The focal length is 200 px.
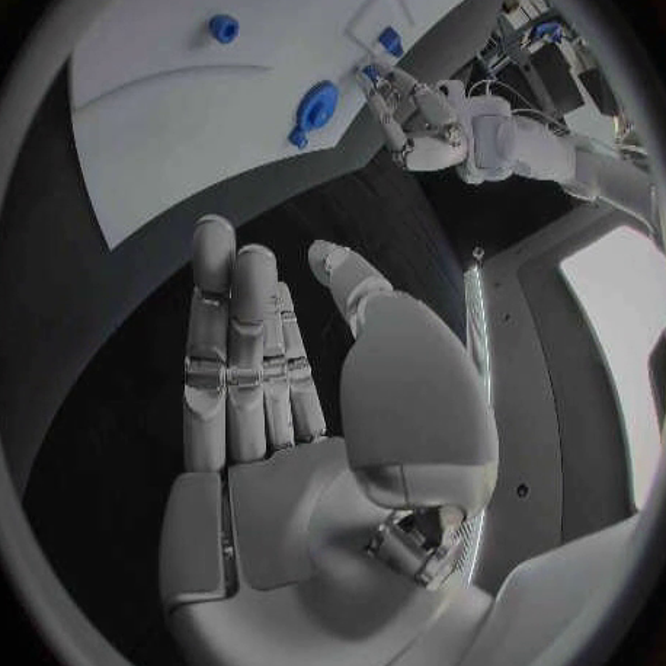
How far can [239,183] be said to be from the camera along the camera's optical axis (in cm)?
23.3

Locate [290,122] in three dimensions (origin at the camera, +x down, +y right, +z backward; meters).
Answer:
(-0.202, -0.051, -0.179)

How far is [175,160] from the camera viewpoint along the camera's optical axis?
10.1cm

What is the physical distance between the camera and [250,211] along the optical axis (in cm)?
30.5

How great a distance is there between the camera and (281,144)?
0.206 meters

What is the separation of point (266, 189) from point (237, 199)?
2.71 inches

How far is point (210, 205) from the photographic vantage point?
211 millimetres

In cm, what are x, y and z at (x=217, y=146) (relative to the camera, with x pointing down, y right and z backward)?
(-13.6, -10.5, -12.8)

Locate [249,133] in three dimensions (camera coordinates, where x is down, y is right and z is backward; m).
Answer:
(-0.162, -0.084, -0.146)

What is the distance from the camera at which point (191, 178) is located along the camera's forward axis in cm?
13.0

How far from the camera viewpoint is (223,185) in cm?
20.7

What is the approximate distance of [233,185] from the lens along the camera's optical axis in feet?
0.737

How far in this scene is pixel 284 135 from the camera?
0.637 feet
